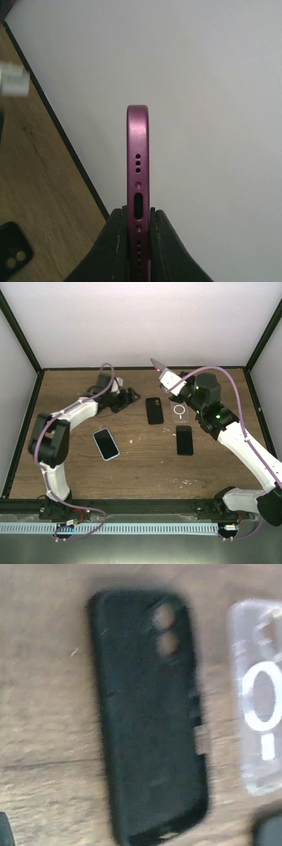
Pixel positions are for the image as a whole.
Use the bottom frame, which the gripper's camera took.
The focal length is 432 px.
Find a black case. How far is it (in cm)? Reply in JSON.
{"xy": [149, 717], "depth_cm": 26.3}
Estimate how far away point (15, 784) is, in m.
0.205
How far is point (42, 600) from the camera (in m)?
0.219
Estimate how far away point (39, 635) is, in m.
0.218
